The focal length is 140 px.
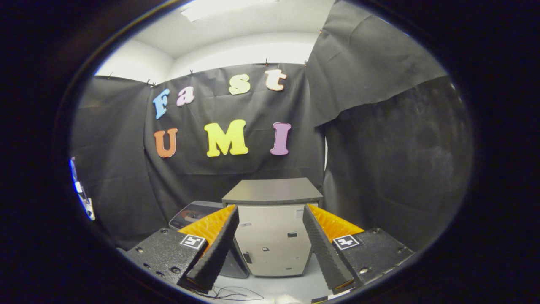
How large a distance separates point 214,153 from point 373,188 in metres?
1.114

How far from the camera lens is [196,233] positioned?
3.15 inches

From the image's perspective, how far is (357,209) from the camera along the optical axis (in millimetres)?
607

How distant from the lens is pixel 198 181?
105.3 centimetres

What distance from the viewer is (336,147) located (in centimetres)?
84.4

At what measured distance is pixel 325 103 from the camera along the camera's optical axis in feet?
2.464

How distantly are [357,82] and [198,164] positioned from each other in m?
1.254

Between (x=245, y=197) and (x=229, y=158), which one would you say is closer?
(x=245, y=197)

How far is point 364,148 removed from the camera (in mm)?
558

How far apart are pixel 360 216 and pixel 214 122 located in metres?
1.283

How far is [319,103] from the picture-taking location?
83.5 centimetres

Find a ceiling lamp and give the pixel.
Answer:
[228, 7]

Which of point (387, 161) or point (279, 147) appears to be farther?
point (279, 147)

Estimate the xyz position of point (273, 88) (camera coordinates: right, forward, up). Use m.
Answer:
(-0.006, 1.012, 0.623)

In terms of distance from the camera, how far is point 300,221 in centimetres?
45.8

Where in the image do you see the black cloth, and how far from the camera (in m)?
[379,169], 0.456 m

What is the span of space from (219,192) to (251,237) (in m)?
0.709

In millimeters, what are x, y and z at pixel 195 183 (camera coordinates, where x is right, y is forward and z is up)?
(-706, 1053, -307)
